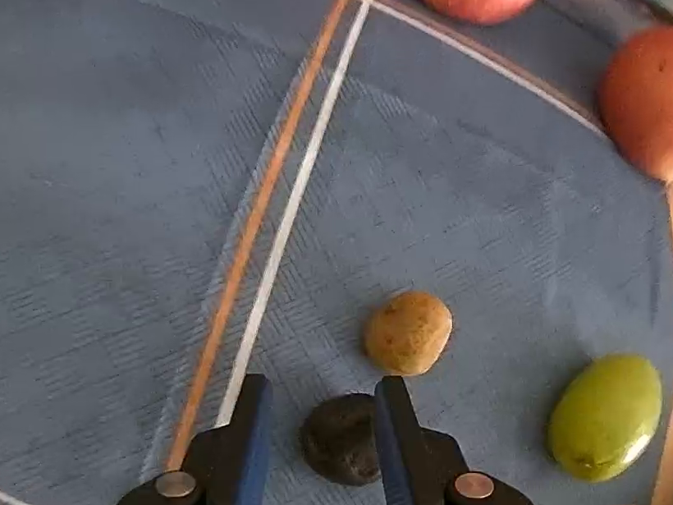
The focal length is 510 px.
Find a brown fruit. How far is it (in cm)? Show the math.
Position in the image: (407, 332)
Edge pixels: (371, 314), (442, 350)
Size in the image = √((442 − 371)² + (350 − 314)²) = 80 px
Physical size ≈ 2.3 cm
Distance from the camera = focal length × physical size / size in the image = 510 × 2.3 / 80 = 14.7 cm
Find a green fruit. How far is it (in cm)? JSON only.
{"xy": [603, 424], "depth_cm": 13.8}
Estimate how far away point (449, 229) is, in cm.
17.1
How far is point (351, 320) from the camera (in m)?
0.152
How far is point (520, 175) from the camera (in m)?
0.189
